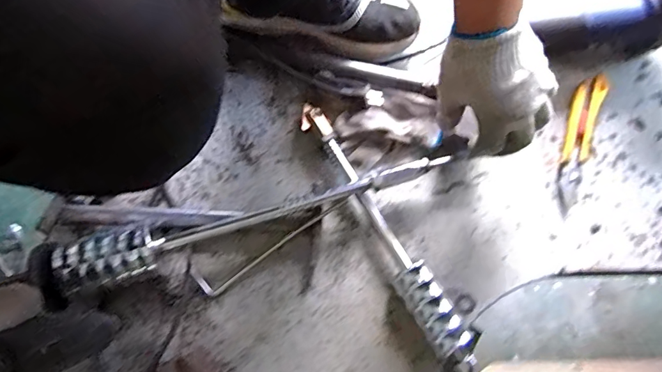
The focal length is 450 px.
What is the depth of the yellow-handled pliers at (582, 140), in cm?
57.4
